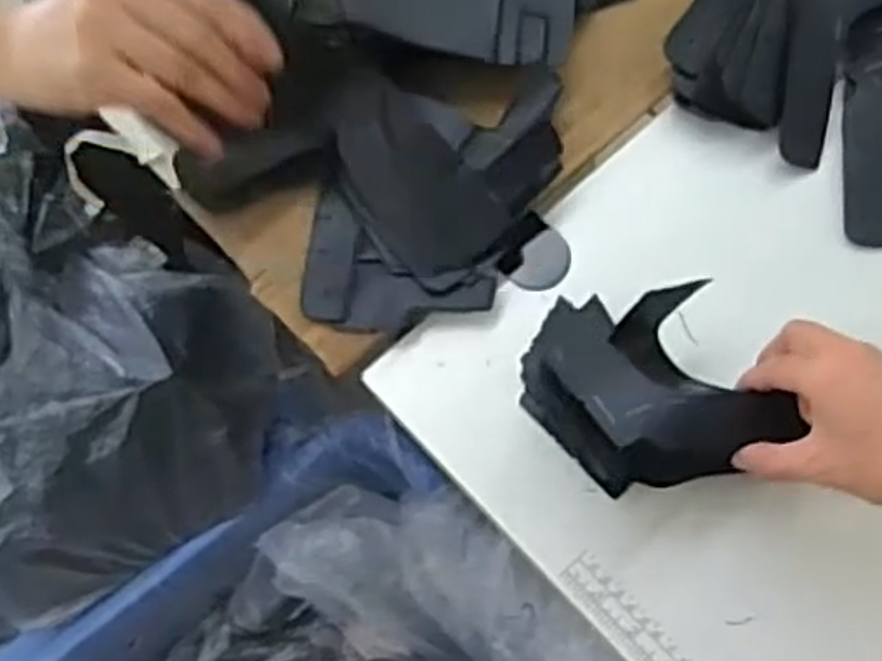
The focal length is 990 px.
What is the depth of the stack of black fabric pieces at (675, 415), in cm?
53.2
